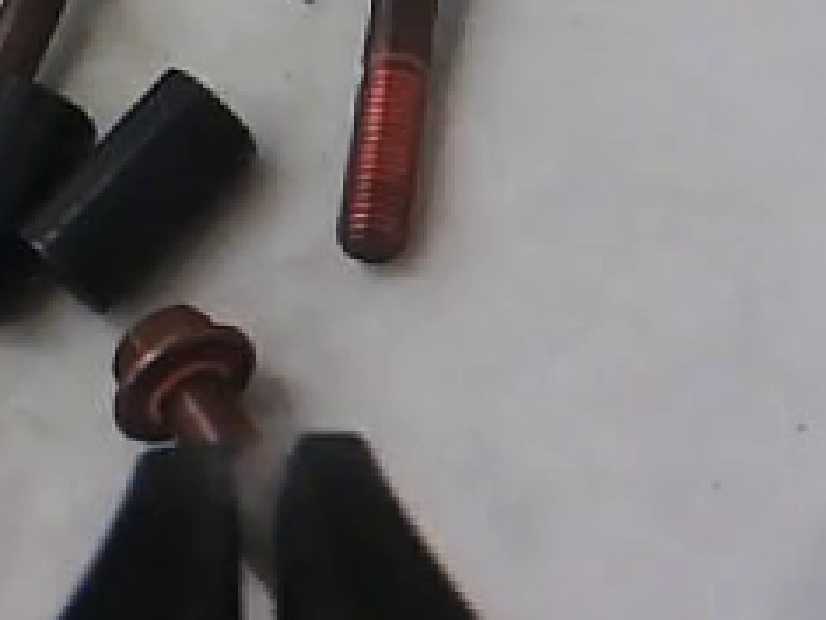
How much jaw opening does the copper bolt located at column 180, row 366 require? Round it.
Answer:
2 cm
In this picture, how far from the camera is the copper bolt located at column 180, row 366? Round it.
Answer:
23 cm
